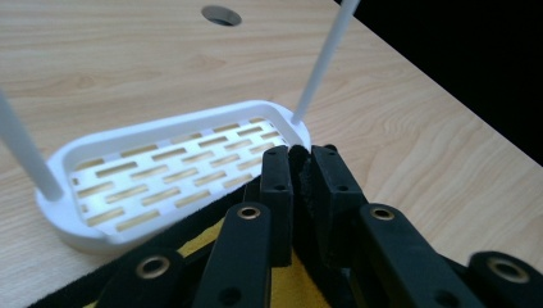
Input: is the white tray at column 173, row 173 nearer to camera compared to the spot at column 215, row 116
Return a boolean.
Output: true
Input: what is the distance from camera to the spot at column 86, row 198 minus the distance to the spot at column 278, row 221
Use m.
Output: By about 0.07 m.
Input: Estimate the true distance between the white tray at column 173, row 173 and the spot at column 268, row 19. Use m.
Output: Around 0.28 m, point to point.
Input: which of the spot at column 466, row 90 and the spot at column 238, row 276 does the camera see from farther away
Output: I think the spot at column 466, row 90.
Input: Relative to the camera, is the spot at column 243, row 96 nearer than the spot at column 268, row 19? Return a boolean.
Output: true
